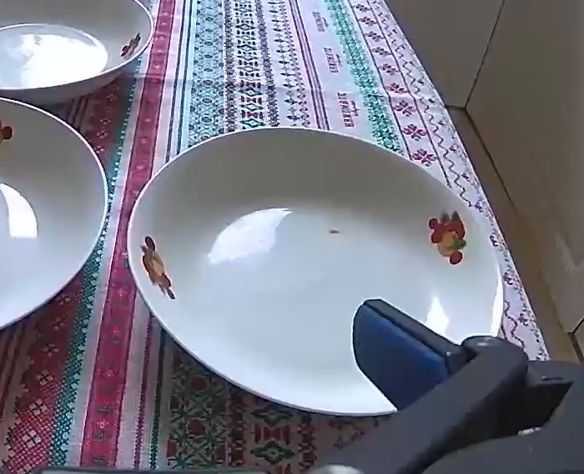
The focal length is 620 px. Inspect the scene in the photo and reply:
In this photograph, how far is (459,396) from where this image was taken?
8.0 cm

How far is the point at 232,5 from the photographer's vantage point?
534mm

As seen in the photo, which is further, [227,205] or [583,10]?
[583,10]

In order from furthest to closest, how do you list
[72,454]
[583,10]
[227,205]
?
[583,10]
[227,205]
[72,454]

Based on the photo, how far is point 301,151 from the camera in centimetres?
35.1

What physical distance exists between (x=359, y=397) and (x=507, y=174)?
1058 mm

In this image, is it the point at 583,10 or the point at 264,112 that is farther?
the point at 583,10

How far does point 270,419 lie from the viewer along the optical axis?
255 millimetres

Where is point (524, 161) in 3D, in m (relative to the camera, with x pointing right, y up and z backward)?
(0.457, 0.133, -1.145)

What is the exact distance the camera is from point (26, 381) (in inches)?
9.44

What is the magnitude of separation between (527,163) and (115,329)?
1036mm

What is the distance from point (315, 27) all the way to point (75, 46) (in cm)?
21.4

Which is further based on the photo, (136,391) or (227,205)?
(227,205)

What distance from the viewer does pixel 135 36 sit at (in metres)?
0.42

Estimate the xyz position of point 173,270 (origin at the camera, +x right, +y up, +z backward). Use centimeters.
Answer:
(-5.5, -1.6, -28.9)

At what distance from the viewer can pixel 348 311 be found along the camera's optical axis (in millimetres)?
305

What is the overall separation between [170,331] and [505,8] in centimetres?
120.6

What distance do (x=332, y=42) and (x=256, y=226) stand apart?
0.25 m

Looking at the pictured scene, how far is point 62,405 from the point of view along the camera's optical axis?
0.777ft

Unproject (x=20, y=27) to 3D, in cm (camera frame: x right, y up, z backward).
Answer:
(-21.2, 16.5, -43.7)

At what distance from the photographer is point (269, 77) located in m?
0.45

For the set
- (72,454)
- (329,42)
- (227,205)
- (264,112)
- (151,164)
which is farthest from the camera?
(329,42)

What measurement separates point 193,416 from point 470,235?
6.71 inches
